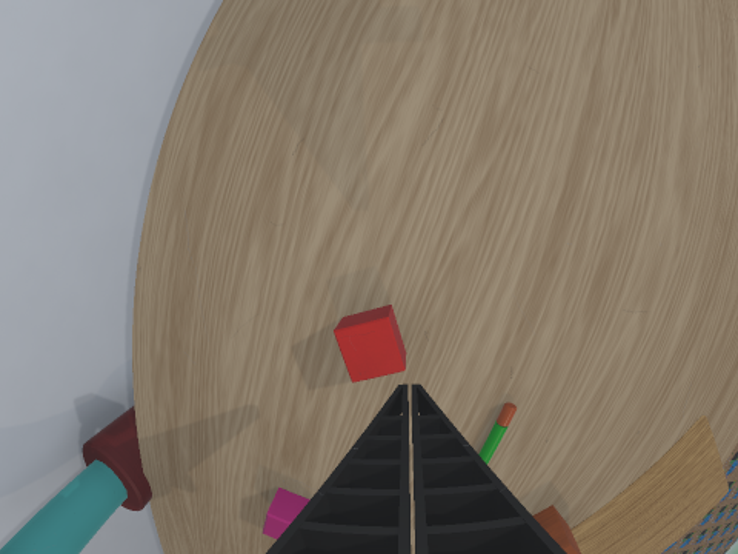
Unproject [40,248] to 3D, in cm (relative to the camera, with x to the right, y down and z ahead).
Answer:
(-25.6, -2.1, 17.1)

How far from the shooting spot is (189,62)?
0.834ft

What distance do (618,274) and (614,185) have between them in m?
0.05

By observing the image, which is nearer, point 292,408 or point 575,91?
point 575,91

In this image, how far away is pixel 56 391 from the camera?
20.4 centimetres

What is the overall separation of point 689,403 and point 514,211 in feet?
0.73

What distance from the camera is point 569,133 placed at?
149 millimetres

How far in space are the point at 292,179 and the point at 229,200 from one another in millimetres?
41

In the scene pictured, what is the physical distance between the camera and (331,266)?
0.18 m

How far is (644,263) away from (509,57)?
14.7 cm

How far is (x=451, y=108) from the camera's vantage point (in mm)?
157

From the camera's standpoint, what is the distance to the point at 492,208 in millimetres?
163

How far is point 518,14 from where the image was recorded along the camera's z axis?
140 millimetres

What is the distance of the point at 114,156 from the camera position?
221 mm

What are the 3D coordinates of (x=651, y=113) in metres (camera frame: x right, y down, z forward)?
(0.172, -0.104, 0.137)

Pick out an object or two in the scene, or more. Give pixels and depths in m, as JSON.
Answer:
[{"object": "block", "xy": [371, 343], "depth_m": 0.158}]

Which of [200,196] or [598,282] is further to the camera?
[200,196]
